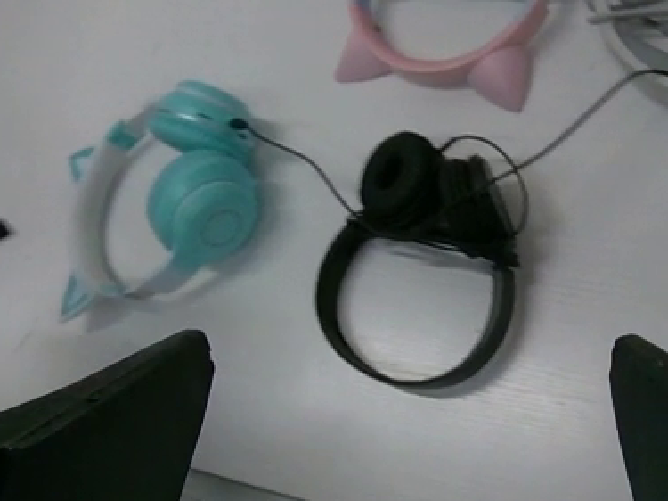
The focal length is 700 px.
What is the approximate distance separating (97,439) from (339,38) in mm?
552

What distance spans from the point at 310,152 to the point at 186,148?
9.8cm

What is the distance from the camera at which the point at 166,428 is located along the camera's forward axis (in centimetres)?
13.0

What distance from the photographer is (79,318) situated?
65.6 centimetres

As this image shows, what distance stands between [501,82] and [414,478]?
28.6cm

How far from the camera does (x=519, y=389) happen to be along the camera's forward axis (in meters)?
0.441

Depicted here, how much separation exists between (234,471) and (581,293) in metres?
0.284

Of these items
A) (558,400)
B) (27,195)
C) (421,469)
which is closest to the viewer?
(558,400)

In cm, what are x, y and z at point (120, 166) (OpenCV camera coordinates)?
(-19.6, -7.8, 68.5)

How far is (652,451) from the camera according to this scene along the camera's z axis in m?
0.114

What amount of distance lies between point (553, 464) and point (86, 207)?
0.475 metres

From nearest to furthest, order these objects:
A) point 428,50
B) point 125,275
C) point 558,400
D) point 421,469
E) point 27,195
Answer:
point 558,400
point 421,469
point 428,50
point 125,275
point 27,195

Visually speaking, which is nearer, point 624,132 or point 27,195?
point 624,132

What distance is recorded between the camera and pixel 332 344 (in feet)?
1.638

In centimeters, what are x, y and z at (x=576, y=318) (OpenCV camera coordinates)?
(15.7, 4.4, 43.7)

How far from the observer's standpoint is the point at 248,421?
21.05 inches

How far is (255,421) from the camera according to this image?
0.532 meters

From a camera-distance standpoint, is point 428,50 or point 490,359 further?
point 428,50

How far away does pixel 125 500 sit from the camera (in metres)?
0.114

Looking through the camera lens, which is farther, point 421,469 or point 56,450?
point 421,469

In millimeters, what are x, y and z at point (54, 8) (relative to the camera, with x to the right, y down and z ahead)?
(-311, -272, 835)

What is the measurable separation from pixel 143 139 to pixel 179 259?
0.183m

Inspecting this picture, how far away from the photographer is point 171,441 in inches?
5.24
